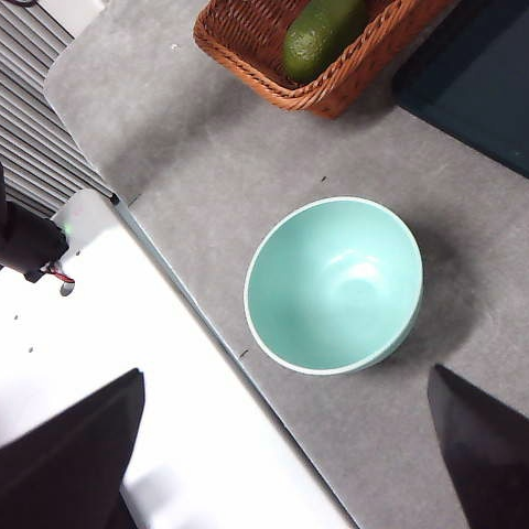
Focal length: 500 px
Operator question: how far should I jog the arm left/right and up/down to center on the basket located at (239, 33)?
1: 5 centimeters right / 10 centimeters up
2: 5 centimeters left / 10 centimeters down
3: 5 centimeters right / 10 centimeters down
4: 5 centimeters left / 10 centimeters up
4
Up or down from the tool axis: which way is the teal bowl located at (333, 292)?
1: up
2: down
2
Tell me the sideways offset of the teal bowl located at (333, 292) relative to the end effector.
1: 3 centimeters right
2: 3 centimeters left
1
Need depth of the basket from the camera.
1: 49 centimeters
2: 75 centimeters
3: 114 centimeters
1
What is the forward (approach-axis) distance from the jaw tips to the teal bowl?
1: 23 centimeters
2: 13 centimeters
1
